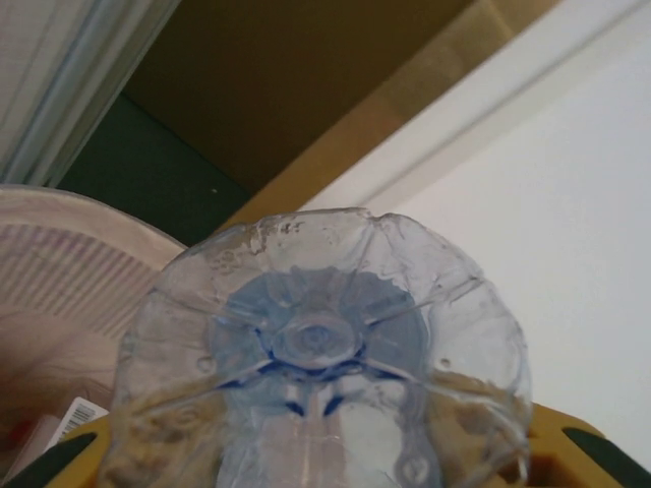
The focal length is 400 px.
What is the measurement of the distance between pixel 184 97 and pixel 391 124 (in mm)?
1579

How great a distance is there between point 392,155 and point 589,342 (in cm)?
27.5

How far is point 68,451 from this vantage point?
60 millimetres

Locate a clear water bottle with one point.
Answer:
(326, 346)

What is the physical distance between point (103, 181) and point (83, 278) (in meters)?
1.599

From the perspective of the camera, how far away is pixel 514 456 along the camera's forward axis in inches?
2.23

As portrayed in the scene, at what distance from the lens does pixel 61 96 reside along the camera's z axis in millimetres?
417

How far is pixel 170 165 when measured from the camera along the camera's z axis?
187.6 centimetres

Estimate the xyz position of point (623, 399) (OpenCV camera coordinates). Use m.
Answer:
(0.307, 0.160, 0.399)

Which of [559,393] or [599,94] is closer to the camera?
[599,94]

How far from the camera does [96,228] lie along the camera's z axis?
208 mm

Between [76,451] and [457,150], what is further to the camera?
[457,150]

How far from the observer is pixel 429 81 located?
37.8 cm

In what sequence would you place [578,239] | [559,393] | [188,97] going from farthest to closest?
[188,97], [559,393], [578,239]

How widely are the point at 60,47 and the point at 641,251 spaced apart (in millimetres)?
565

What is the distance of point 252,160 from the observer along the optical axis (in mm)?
1800

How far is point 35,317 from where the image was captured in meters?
0.240

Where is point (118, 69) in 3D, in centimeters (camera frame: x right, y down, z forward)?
(-21.5, -18.2, 41.6)
